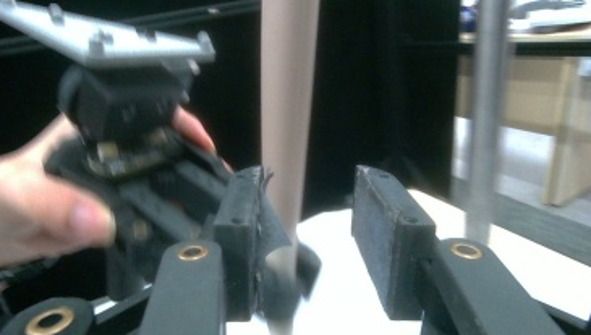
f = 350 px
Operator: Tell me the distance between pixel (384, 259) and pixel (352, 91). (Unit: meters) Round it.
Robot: About 1.30m.
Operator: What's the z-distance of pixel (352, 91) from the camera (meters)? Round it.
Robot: About 1.33m.
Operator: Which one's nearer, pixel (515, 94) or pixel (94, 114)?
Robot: Pixel (94, 114).
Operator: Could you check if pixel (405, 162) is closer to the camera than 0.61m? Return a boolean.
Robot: False
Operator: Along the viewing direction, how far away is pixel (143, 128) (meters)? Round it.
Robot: About 0.17m.
